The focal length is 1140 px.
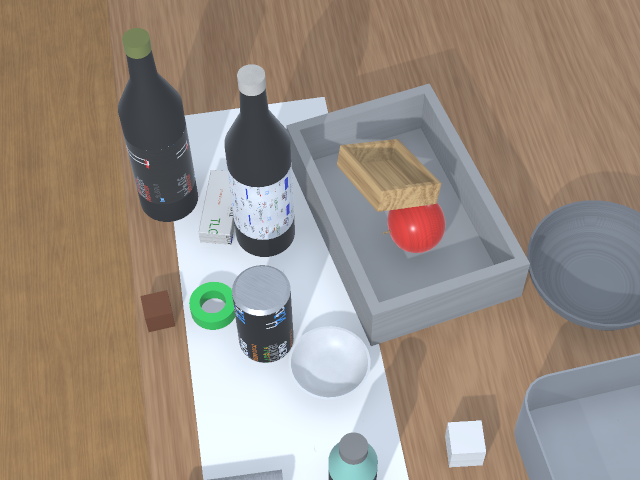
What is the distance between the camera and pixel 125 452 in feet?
7.257

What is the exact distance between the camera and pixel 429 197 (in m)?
1.382

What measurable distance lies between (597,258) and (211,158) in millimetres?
522

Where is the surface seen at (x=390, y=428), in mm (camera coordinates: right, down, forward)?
(81, 217, 1313)

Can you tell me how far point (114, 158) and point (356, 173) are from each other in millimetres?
1327

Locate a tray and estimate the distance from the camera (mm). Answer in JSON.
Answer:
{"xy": [388, 175], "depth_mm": 1427}

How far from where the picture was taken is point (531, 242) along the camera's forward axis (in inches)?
54.68

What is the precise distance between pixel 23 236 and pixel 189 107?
1.038 m

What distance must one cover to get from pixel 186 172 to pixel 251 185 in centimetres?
13.4

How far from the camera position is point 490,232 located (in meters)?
1.407

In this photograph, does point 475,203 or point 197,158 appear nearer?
point 475,203

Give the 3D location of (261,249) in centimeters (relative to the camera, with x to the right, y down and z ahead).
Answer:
(-7.3, 1.2, 143.0)

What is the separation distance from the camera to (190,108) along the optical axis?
1582 mm

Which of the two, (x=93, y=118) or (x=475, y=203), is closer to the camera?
(x=475, y=203)

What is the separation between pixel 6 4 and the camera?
2883 millimetres

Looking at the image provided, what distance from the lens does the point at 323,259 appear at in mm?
1441

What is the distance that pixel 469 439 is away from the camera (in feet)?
4.150
